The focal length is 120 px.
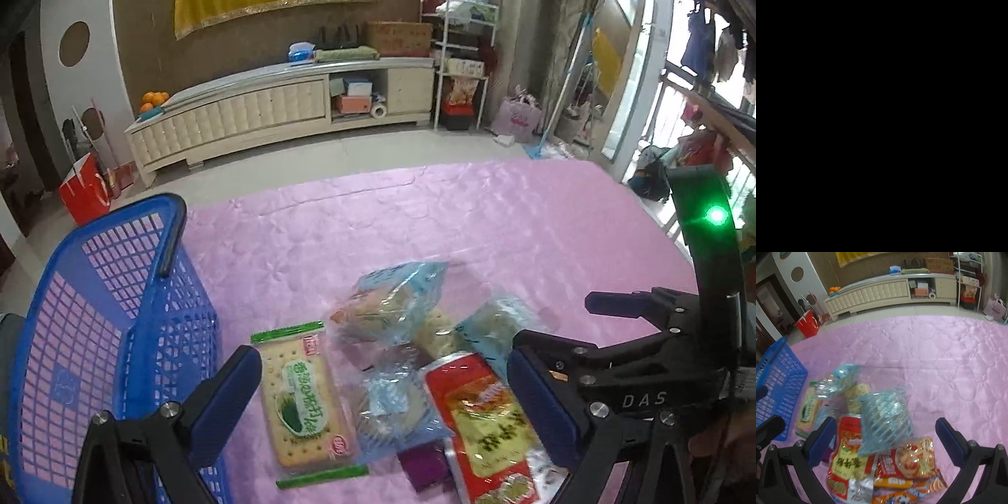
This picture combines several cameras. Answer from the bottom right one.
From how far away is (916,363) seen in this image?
215 mm

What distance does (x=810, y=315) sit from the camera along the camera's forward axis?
1.330 metres

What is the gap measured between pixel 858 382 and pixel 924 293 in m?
1.397

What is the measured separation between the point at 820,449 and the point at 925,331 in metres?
0.295

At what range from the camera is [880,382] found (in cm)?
21.2

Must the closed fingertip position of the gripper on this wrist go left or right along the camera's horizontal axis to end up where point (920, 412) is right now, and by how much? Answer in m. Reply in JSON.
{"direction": "right", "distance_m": 0.053}

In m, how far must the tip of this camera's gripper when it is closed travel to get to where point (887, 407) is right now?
0.010

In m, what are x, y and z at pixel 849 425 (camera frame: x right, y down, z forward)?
(-0.045, 0.064, 0.149)

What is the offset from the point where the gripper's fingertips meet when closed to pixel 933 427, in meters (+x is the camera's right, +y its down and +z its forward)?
(0.068, 0.028, 0.020)

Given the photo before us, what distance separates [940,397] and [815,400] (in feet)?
0.743

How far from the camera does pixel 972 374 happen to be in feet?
0.561

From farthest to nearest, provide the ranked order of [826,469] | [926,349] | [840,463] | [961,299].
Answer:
[961,299] > [926,349] > [826,469] > [840,463]

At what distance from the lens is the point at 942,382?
18.1 centimetres

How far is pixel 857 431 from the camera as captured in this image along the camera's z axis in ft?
0.461

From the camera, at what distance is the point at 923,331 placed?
0.856 ft

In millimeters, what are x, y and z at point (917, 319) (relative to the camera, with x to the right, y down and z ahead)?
(98, -167, 295)

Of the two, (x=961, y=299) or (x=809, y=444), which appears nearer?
(x=809, y=444)

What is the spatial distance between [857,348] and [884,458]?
24.4 centimetres

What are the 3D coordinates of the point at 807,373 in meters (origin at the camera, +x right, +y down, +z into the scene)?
(-0.204, -0.013, 0.283)

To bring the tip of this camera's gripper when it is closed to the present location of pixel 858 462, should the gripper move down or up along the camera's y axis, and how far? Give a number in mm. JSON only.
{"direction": "down", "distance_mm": 59}

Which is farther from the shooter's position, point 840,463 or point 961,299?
point 961,299

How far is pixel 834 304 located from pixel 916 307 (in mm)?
1043

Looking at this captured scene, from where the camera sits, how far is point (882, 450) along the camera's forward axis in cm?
11.3

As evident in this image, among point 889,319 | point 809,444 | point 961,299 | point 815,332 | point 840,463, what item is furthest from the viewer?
point 815,332

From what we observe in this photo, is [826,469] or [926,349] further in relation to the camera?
[926,349]

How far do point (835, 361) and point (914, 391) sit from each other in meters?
0.204

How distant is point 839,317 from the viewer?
4.944 ft
